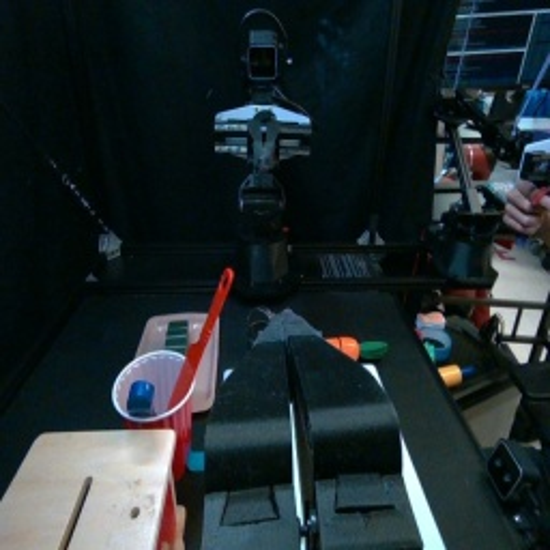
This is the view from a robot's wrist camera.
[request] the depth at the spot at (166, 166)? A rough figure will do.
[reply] It's about 92 centimeters away.
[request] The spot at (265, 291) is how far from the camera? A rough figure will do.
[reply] I'd estimate 76 centimeters.
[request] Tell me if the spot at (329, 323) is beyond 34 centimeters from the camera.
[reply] yes
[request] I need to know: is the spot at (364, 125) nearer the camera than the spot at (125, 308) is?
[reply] no
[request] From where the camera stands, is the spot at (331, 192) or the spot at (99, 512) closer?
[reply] The spot at (99, 512), I think.
